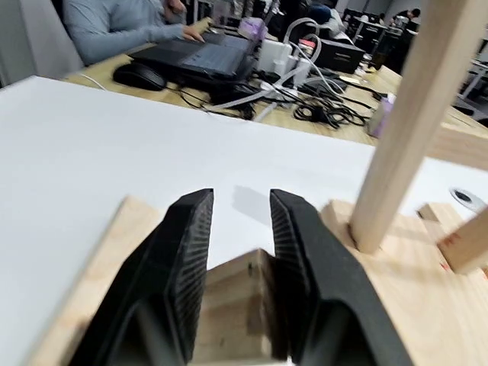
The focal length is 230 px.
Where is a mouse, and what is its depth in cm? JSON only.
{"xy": [138, 75], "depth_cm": 47.7}
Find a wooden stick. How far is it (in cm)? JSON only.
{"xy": [453, 23], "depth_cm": 11.0}
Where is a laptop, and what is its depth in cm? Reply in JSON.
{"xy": [199, 56], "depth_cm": 60.8}
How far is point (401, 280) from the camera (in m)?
0.202
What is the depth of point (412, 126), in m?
0.142
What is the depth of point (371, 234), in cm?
19.9
